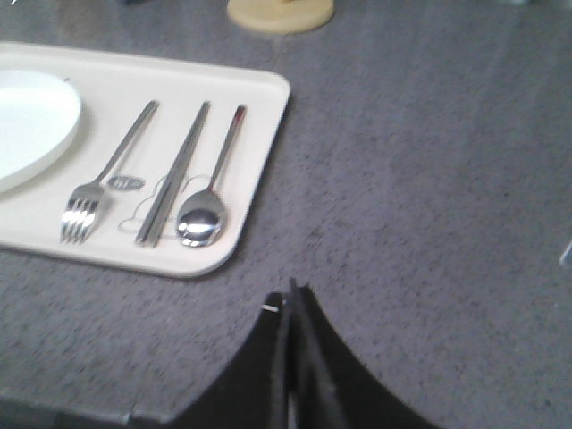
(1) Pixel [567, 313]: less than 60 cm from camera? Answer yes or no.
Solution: yes
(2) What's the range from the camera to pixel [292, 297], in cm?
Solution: about 10.8 cm
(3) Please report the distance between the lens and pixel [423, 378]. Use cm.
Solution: about 26.4 cm
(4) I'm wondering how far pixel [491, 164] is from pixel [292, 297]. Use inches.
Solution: about 13.6 in
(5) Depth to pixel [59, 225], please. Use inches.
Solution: about 13.4 in
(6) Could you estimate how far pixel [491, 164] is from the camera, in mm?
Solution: about 396 mm
